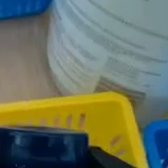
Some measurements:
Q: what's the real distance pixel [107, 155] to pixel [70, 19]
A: ~9.2 centimeters
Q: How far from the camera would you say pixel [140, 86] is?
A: ~18.1 centimeters
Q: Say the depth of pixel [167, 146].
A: ~18.5 centimeters
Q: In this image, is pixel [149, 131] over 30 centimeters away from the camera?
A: nope
